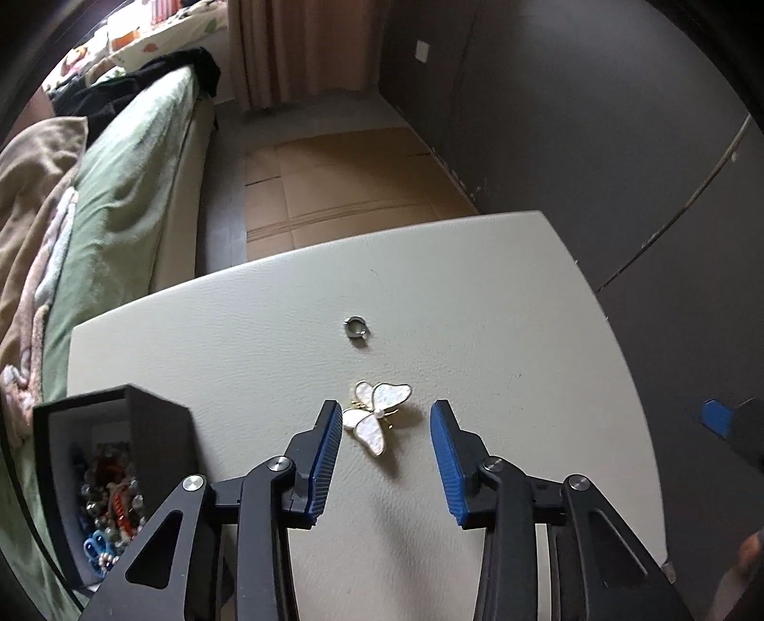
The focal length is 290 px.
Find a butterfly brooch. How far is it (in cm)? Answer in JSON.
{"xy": [375, 401], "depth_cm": 15.0}
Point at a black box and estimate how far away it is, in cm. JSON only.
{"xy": [157, 428], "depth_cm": 9.9}
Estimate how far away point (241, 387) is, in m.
0.149
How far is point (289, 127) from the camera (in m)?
0.948
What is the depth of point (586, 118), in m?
0.353
